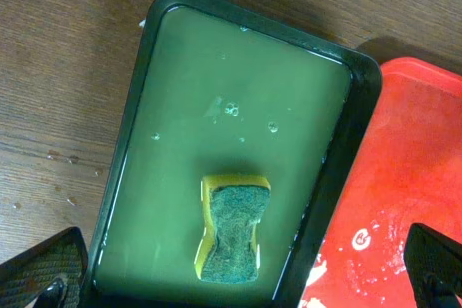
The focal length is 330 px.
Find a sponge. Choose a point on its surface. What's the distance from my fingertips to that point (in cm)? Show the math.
Where the fingertips would meet: pixel (244, 243), depth: about 9.5 cm
Sponge: pixel (234, 193), depth: about 26.6 cm
Ahead = object depth - fingertip depth = 26.6 - 9.5 = 17.1 cm
Right of the fingertips: about -1.0 cm
Down from the fingertips: about 1.9 cm
Distance = sqrt(ahead^2 + right^2 + down^2) = sqrt(17.1^2 + (-1.0)^2 + 1.9^2) = 17.2 cm
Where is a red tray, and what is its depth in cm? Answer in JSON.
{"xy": [450, 127], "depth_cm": 33.9}
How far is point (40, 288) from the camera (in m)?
0.07
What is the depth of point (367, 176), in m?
0.33
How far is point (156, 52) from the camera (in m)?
0.25
